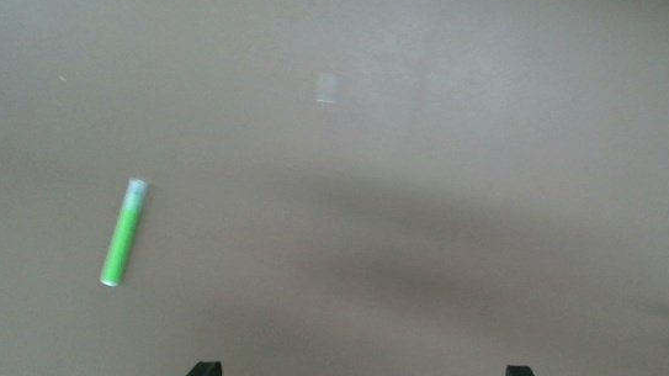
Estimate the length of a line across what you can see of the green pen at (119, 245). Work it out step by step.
Real size ≈ 13.6 cm
Edges: (108, 286), (139, 179)
Size in pixels = √((139 - 108)² + (286 - 179)²) = 111 px
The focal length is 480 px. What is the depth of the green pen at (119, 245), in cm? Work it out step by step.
Distance = focal length · real size / size in pixels = 480 · 13.6 / 111 = 58.8 cm
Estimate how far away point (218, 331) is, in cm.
56.7
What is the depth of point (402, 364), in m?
0.554
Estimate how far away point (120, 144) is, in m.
0.540
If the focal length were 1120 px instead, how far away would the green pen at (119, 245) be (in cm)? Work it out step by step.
Distance = focal length · real size / size in pixels = 1120 · 13.6 / 111 = 137.2 cm
